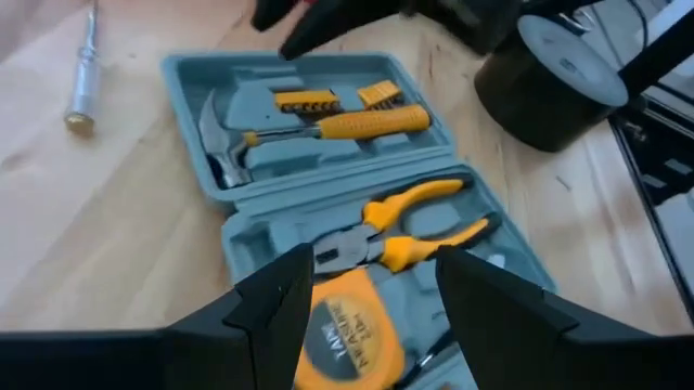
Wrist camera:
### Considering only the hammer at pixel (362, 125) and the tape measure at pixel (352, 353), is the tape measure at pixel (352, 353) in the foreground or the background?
the foreground

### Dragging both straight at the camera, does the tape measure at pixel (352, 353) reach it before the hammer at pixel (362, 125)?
yes

